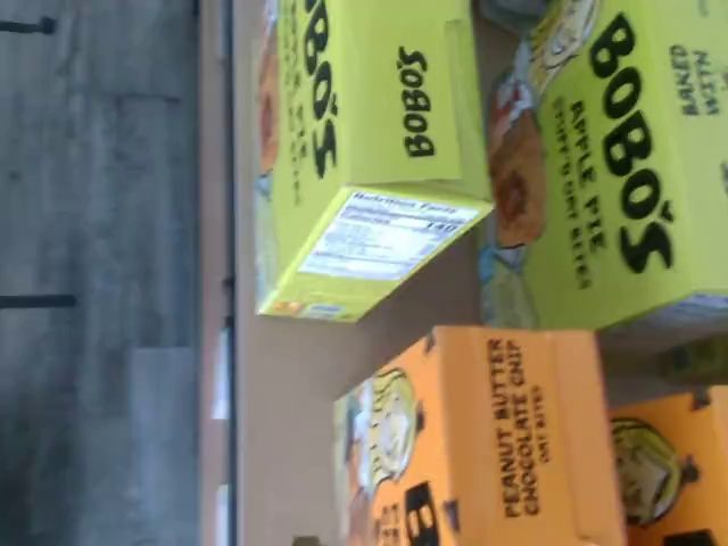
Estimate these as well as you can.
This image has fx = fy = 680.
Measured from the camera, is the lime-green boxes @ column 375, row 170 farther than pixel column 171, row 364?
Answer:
no
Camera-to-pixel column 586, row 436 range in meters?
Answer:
~0.188 m
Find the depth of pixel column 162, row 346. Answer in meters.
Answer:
~1.007 m
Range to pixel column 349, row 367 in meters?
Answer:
~0.330 m
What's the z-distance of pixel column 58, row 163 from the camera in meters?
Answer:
~1.057 m
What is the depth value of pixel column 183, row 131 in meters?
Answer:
~1.125 m
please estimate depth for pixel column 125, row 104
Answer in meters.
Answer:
~1.116 m
